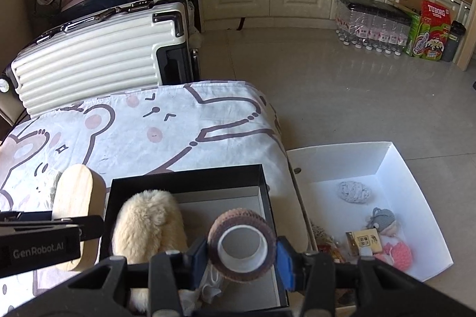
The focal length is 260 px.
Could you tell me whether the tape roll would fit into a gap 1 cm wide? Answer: Nope
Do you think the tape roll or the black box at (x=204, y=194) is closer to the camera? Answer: tape roll
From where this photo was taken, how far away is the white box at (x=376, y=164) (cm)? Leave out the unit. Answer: 56.5
